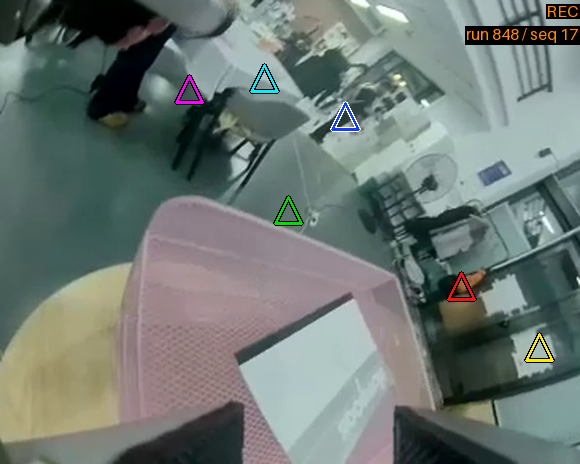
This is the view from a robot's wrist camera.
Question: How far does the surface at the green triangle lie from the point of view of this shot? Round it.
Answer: approx. 2.2 m

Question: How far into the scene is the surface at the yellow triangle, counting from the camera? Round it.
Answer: approx. 1.8 m

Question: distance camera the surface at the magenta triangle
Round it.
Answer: approx. 2.1 m

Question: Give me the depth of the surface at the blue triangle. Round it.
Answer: approx. 4.3 m

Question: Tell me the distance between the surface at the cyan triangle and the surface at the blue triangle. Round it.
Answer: approx. 3.5 m

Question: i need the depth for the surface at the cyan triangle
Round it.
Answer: approx. 1.3 m

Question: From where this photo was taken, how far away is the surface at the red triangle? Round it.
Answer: approx. 2.5 m

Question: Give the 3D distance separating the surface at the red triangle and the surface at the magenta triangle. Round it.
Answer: approx. 3.7 m

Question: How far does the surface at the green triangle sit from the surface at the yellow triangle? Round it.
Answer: approx. 3.4 m

